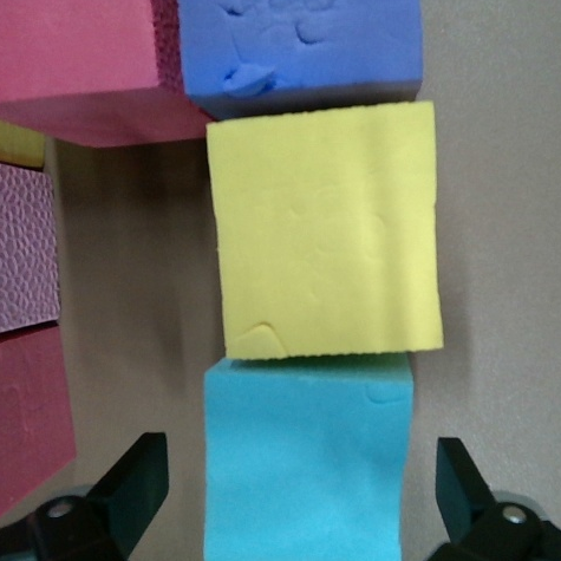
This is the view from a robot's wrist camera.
To touch the purple block at (4, 267) and then the light blue block at (308, 435), should the gripper travel to the right or left?
Answer: right
Panning a tight window horizontally from the pink block at (12, 430) toward the light blue block at (308, 435): is that a pan to the right or left?
Answer: right
Suppose the purple block at (4, 267) gets flicked horizontally so it crosses the whole picture before leaving. Does it go right or left?
Answer: right
